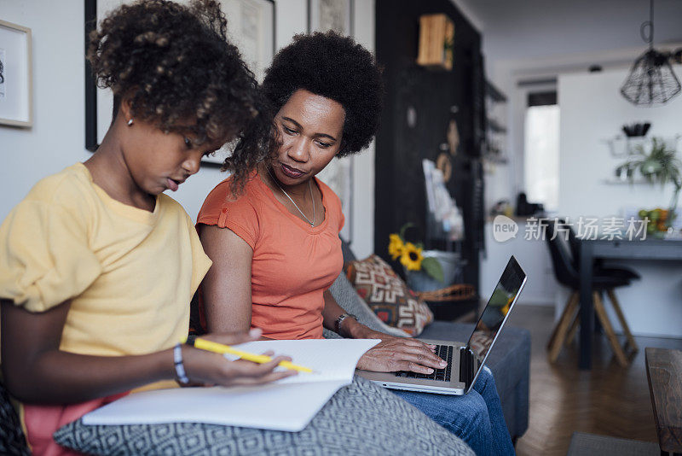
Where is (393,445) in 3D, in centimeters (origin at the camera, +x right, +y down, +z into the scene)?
(7, 31, 81)

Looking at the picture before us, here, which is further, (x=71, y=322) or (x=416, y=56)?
(x=416, y=56)

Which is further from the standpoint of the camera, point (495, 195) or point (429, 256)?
point (495, 195)

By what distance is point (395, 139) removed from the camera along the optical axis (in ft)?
12.1

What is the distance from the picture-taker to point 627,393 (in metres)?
3.04

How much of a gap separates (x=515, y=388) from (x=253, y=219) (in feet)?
4.73

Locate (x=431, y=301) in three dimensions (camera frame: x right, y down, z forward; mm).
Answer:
(482, 392, 3021)

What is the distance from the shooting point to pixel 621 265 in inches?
183

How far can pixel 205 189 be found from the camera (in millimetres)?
2045

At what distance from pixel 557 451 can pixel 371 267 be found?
40.9 inches

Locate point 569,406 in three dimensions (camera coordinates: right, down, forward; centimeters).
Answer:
(113, 88, 282)

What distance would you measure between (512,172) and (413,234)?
9.59ft

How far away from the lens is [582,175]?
485 centimetres

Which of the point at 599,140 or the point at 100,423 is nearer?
the point at 100,423

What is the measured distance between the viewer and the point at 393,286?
2.42 metres

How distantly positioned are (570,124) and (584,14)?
1382 mm

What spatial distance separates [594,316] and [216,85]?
4621 millimetres

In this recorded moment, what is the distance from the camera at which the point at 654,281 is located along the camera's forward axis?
458 cm

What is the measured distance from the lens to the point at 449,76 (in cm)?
490

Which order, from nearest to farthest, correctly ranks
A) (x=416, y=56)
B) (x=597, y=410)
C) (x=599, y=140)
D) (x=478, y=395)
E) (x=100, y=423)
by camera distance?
1. (x=100, y=423)
2. (x=478, y=395)
3. (x=597, y=410)
4. (x=416, y=56)
5. (x=599, y=140)

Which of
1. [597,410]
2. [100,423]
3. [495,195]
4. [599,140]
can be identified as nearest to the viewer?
[100,423]

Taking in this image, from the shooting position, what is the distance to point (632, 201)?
4.66 m

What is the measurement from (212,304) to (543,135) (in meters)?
5.98
